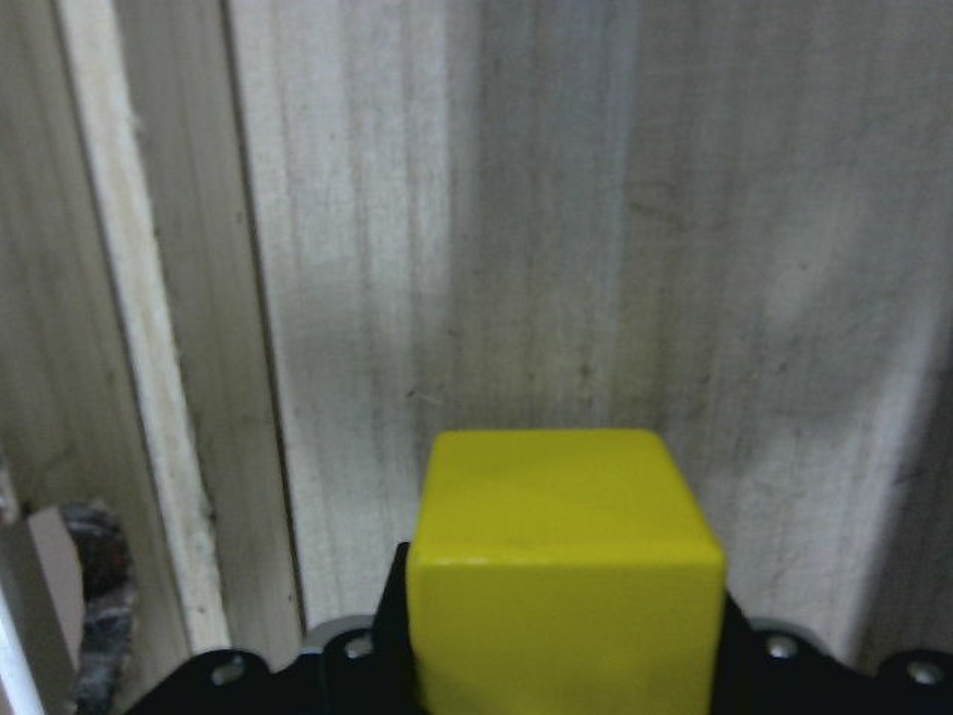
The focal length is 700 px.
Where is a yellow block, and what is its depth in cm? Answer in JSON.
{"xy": [568, 562], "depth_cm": 10.8}
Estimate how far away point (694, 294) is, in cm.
15.3
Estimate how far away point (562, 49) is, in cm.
13.6
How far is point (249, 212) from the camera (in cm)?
14.8
